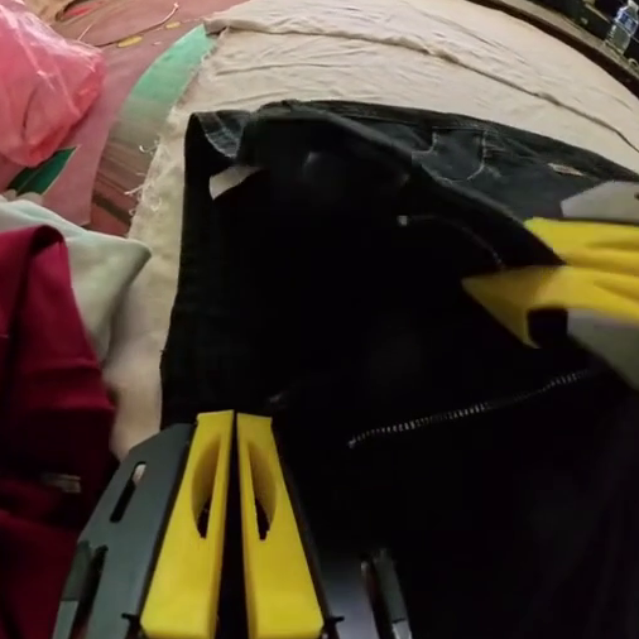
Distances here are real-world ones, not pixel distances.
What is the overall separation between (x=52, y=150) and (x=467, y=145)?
60.7 cm

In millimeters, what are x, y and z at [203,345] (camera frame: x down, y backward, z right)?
(15, -219, -73)

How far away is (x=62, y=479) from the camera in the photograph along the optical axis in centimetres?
19.1

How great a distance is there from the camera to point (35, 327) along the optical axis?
0.170m

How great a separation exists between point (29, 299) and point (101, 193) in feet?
0.564

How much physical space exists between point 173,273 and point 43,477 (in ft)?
0.605

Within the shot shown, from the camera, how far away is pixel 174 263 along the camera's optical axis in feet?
0.869

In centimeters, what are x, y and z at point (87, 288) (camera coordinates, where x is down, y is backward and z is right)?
(-2.7, -19.6, -14.3)

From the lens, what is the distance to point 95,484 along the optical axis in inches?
7.98

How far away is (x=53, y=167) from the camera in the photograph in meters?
0.461

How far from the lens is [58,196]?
41.9cm

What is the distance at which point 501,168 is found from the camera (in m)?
0.331

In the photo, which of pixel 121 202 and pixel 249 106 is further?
pixel 249 106

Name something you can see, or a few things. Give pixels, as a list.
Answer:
- black jeans (431, 512)
- cream-covered bed (383, 37)

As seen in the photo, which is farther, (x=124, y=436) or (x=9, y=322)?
(x=124, y=436)

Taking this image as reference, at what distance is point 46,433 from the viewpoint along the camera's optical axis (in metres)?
0.172

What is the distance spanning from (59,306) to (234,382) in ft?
0.391

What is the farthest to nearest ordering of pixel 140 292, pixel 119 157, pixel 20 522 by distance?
1. pixel 119 157
2. pixel 140 292
3. pixel 20 522
